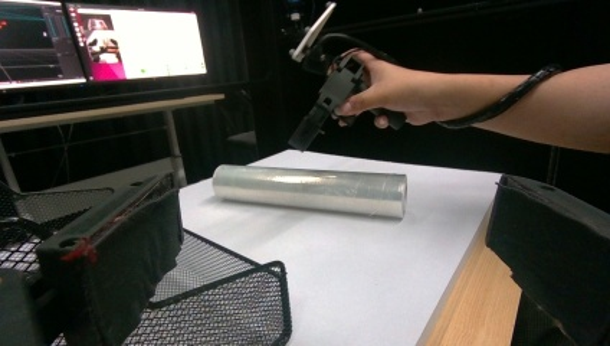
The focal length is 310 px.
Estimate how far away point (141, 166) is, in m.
2.11
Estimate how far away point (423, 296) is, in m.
0.28
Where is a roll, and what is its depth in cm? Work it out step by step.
Position in the image: (357, 192)
Edges: (308, 208), (310, 170)
Apparent span = √((310 - 308)² + (208 - 170)²) = 38 px
True span ≈ 5.5 cm
Distance from the camera = focal length × true span / apparent span = 310 × 5.5 / 38 = 44.9 cm
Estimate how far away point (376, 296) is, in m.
0.29
